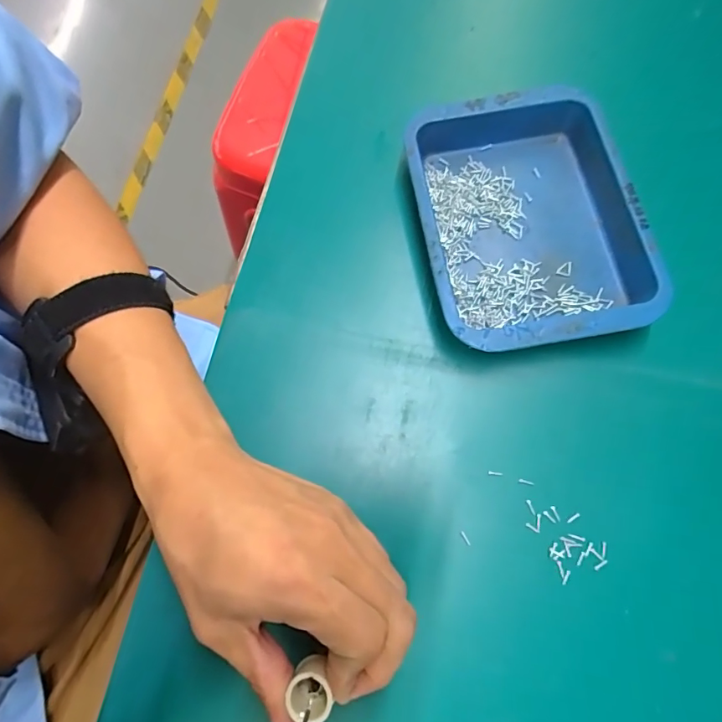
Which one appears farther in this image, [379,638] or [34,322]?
[34,322]

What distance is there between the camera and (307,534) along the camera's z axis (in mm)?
189

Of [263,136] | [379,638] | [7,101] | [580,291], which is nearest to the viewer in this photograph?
[379,638]

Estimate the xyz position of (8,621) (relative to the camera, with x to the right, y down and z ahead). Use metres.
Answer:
(-0.209, 0.155, 0.284)

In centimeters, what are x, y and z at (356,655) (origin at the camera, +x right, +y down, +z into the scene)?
(-0.2, 10.7, 17.4)

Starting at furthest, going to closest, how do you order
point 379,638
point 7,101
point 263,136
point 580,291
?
point 263,136 → point 580,291 → point 7,101 → point 379,638

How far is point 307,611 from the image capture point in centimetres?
17.4

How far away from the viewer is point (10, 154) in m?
0.218

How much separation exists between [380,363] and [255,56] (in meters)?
0.601

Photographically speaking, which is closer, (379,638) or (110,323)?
(379,638)

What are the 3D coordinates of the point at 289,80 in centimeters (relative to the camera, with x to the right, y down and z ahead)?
(-10.0, -39.0, 66.6)

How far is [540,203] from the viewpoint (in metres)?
0.293

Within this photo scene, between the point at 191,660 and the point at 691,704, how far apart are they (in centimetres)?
23.3

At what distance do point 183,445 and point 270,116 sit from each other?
559 millimetres

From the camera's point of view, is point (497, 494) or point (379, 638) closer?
point (379, 638)

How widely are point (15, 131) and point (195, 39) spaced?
1259mm

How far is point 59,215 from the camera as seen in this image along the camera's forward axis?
9.95 inches

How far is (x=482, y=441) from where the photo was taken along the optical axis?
0.256 m

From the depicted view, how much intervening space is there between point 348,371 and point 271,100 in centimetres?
52.9

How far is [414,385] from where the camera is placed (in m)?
0.264

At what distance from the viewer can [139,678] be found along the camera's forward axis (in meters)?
0.219

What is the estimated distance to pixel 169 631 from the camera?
0.230m
